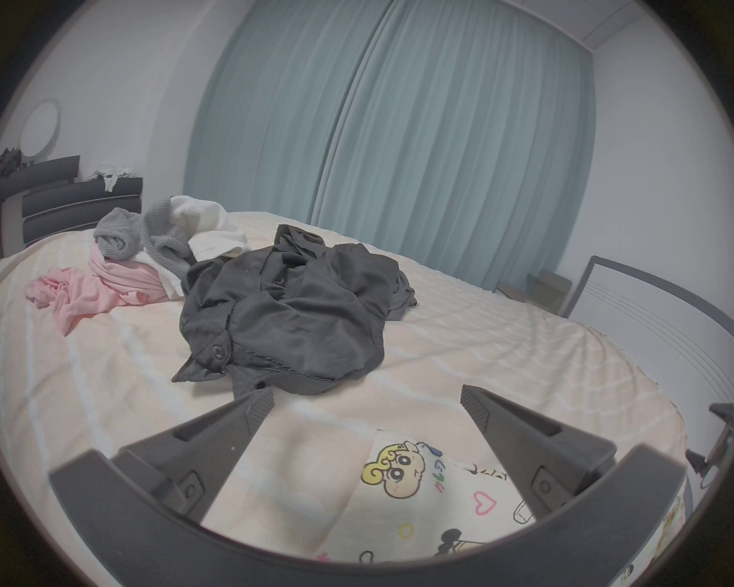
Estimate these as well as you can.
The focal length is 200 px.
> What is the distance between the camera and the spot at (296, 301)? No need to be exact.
About 8 inches.
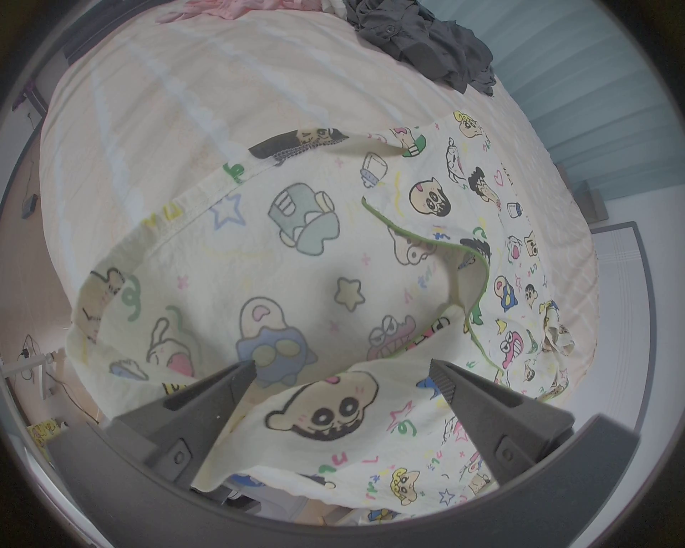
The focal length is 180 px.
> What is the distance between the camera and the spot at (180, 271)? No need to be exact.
About 3 inches.
